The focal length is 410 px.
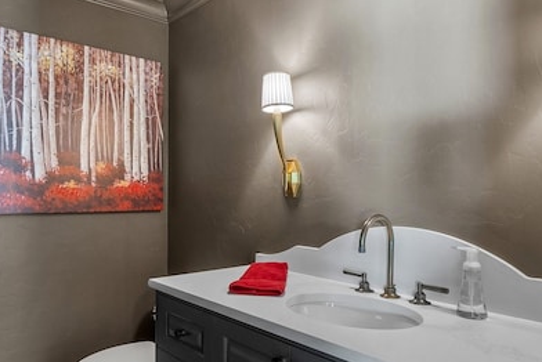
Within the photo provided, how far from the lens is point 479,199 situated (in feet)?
4.13

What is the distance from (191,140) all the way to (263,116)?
634mm

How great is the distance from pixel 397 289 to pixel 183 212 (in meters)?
1.47

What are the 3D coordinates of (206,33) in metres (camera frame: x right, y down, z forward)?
(-0.37, -0.84, 2.33)

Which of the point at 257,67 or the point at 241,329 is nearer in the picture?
the point at 241,329

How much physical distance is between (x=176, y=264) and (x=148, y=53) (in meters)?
1.34

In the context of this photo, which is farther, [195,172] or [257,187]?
[195,172]

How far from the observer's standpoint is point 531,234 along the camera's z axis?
1.16 m

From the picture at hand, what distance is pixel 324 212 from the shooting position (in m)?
1.69

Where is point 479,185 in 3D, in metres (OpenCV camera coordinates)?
(0.62, 0.02, 1.26)

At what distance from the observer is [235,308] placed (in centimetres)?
118

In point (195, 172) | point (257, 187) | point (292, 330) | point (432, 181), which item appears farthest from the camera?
point (195, 172)

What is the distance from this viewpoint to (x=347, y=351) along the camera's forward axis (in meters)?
0.90

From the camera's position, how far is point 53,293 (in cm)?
213

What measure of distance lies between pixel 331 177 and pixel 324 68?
1.48 feet

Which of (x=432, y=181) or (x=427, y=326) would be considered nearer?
(x=427, y=326)

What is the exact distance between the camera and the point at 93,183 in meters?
2.25

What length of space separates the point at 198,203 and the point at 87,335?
0.98m

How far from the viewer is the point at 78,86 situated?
2.21 meters

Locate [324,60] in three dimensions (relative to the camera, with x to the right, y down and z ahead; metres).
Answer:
(0.21, -0.49, 1.70)

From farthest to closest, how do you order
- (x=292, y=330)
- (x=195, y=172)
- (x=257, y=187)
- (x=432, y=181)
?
(x=195, y=172), (x=257, y=187), (x=432, y=181), (x=292, y=330)

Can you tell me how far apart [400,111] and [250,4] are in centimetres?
103

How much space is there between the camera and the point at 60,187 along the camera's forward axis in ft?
7.01
